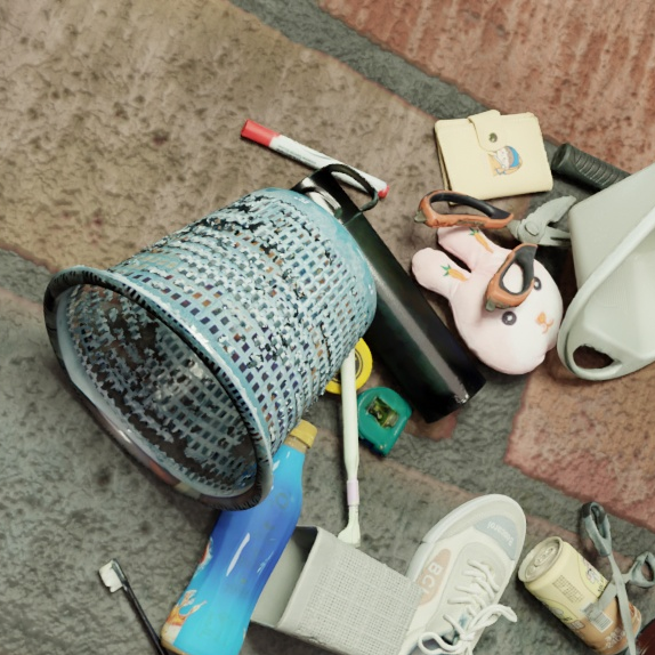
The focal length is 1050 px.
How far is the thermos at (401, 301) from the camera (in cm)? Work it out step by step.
Edges: (313, 167), (457, 409)
Physical size across the line of sight ≈ 25.5 cm
Size in the image = √((457 − 313)² + (409 − 167)²) = 282 px
Depth = focal length × physical size / size in the image = 1050 × 25.5 / 282 = 94.9 cm
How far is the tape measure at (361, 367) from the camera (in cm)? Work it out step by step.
Edges: (364, 340), (325, 393)
Physical size across the line of sight ≈ 6.0 cm
Size in the image = √((364 − 325)² + (393 − 340)²) = 66 px
Depth = focal length × physical size / size in the image = 1050 × 6.0 / 66 = 95.5 cm
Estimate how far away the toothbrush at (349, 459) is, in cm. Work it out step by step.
Edges: (349, 354), (349, 543)
Physical size across the line of sight ≈ 16.8 cm
Size in the image = 543 − 354 = 189 px
Depth = focal length × physical size / size in the image = 1050 × 16.8 / 189 = 93.3 cm
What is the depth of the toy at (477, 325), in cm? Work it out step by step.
Edges: (438, 229), (541, 363)
Physical size across the line of sight ≈ 16.1 cm
Size in the image = √((541 − 438)² + (363 − 229)²) = 169 px
Depth = focal length × physical size / size in the image = 1050 × 16.1 / 169 = 100.0 cm
